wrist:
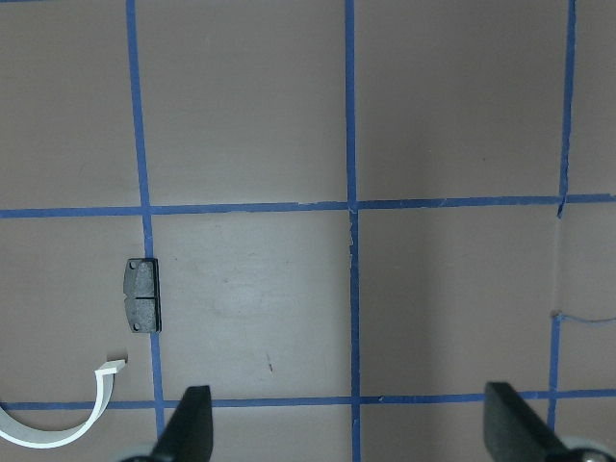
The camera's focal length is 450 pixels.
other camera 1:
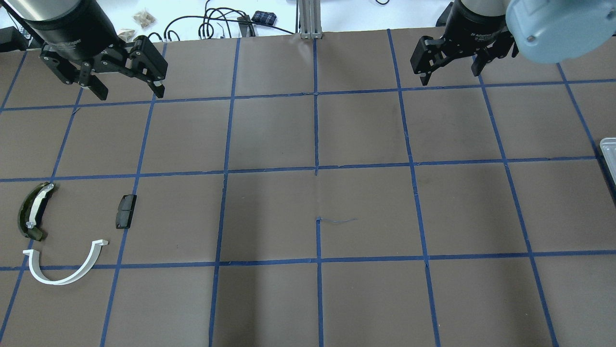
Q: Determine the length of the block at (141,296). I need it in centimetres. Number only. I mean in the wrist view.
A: 8.8
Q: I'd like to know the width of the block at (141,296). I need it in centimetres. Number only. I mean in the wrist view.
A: 4.2
